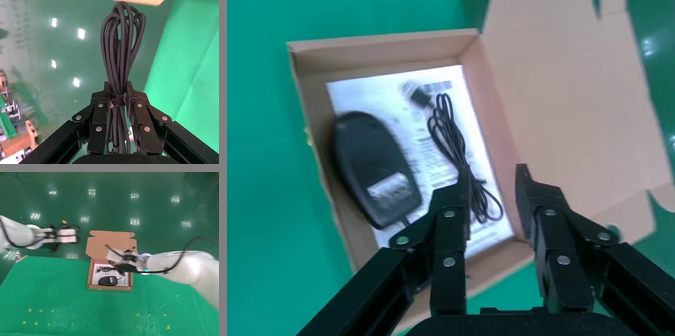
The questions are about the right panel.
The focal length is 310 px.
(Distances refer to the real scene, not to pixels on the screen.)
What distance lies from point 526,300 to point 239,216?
300 millimetres

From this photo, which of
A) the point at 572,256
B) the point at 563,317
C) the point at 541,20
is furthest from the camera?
the point at 541,20

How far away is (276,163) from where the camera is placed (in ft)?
0.893

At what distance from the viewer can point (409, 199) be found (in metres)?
0.288

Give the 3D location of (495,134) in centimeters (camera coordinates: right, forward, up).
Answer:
(5.0, 33.5, 3.7)

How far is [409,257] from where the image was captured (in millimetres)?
91

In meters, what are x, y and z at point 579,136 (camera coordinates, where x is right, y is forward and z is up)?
(0.150, 0.346, 0.036)

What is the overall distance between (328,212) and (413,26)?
0.221 meters

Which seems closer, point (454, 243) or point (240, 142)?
point (454, 243)

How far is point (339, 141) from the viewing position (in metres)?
0.275

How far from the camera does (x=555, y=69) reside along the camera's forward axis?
0.345 meters

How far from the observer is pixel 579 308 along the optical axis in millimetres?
68

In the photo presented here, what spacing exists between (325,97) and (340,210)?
106mm

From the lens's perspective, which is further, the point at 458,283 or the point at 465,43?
the point at 465,43

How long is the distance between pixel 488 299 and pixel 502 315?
11.60 inches

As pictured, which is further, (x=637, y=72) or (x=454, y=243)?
(x=637, y=72)

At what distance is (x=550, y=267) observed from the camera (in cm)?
8.0

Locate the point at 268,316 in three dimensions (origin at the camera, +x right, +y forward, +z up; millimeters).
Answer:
(-145, 252, -118)

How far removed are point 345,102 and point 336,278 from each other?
163 millimetres

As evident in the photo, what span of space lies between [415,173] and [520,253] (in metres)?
0.136

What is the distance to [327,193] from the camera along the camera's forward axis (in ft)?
0.915

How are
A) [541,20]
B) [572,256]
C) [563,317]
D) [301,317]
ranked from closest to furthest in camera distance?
[563,317], [572,256], [301,317], [541,20]

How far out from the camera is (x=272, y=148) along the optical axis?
27.3 centimetres
